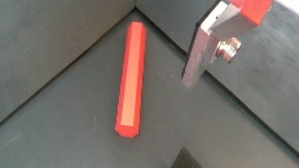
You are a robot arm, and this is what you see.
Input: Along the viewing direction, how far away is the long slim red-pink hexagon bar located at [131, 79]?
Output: Roughly 0.306m.
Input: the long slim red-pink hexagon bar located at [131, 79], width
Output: Roughly 0.033m.
